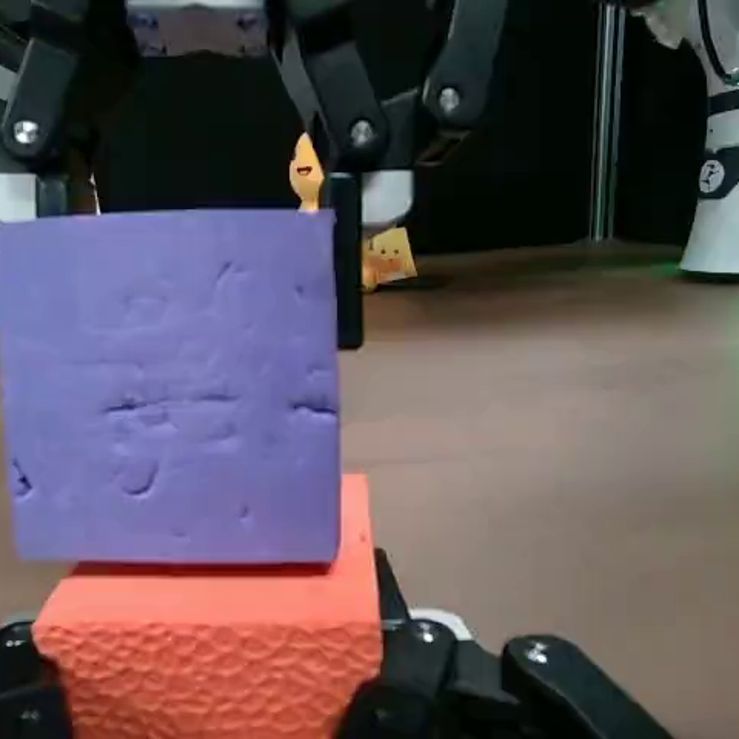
How far apart are the purple block at <167, 339> and the orange foam block at <163, 653> in real space, point to point?

5.2 cm

What distance separates the purple block at <167, 339> from the camera?

9.3 cm

For my lab report, what is the width of the purple block at <167, 339>?

5.3 cm

How far back from the lens is the orange foam block at <163, 653>?

9.8 cm

